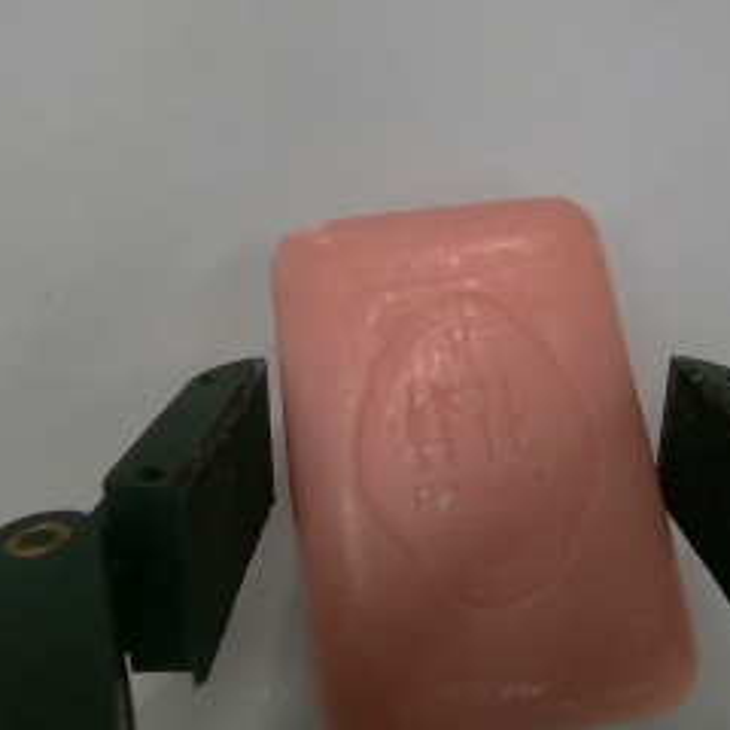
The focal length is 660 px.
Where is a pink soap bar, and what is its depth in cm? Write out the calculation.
Location: (500, 618)
Edge pixels: (292, 494), (648, 449)
Size in pixels = √((648 - 292)² + (494 - 449)²) = 359 px
Physical size ≈ 4.5 cm
Depth = focal length · physical size / size in pixels = 660 · 4.5 / 359 = 8.3 cm
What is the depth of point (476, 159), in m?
0.13
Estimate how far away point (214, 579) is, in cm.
7.4
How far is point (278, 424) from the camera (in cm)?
10.7
